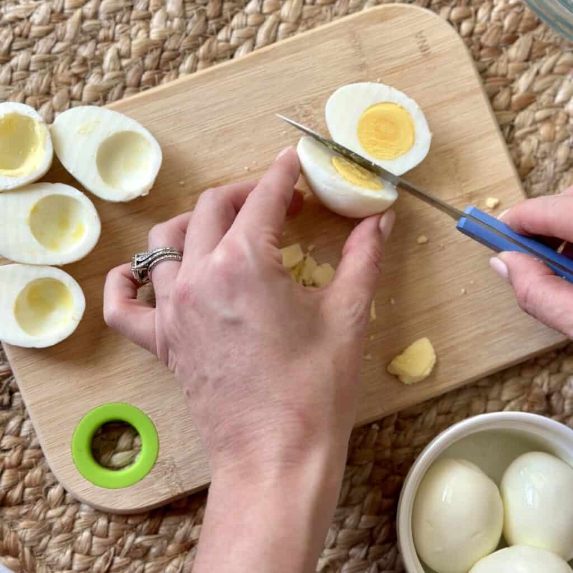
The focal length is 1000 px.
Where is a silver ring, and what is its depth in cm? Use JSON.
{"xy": [151, 262], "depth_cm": 43.9}
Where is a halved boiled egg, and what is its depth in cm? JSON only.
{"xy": [106, 152], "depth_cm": 47.5}
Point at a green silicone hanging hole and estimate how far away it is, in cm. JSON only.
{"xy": [132, 464], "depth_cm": 47.1}
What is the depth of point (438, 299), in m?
0.474
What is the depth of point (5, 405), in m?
0.482
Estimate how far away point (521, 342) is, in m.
0.472
